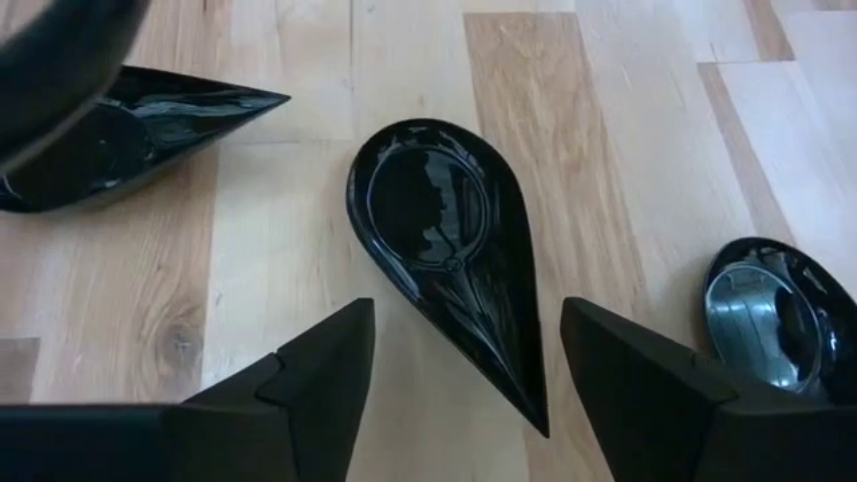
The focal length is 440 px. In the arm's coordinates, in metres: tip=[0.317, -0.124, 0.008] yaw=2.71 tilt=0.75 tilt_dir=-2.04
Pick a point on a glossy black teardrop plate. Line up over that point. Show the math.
Glossy black teardrop plate: at (449, 248)
Going straight down, the gripper lands at: (471, 320)
Gap right in the image ≈ -0.005 m
Gap up in the image ≈ 0.019 m
Image right, in the arm's axes = (cos(yaw), sin(yaw)) = (cos(2.71), sin(2.71)) = (-0.908, 0.418)
Image up, in the arm's axes = (-sin(yaw), cos(yaw)) = (-0.418, -0.908)
Move = gap right × image right + gap up × image up = -0.005 × (-0.908, 0.418) + 0.019 × (-0.418, -0.908) = (-0.003, -0.019) m
Target = tip + move = (0.317, -0.124) + (-0.003, -0.019) = (0.314, -0.143) m
Length of the move = √((-0.003)² + (-0.019)²) = 0.019 m
Lined up before the move (within 0.02 m)? 0.019 < 0.02, so yes
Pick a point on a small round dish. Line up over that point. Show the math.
Small round dish: at (784, 315)
Going straight down, the gripper lands at: (471, 320)
Gap right in the image ≈ 0.096 m
Gap up in the image ≈ 0.006 m
Image right, in the arm's axes = (cos(yaw), sin(yaw)) = (cos(2.71), sin(2.71)) = (-0.908, 0.418)
Image up, in the arm's axes = (-sin(yaw), cos(yaw)) = (-0.418, -0.908)
Move = gap right × image right + gap up × image up = 0.096 × (-0.908, 0.418) + 0.006 × (-0.418, -0.908) = (-0.090, 0.035) m
Target = tip + move = (0.317, -0.124) + (-0.090, 0.035) = (0.227, -0.089) m
Length of the move = √((-0.090)² + 0.035²) = 0.097 m
Lined up before the move (within 0.02 m)? 0.097 ≥ 0.02, so no
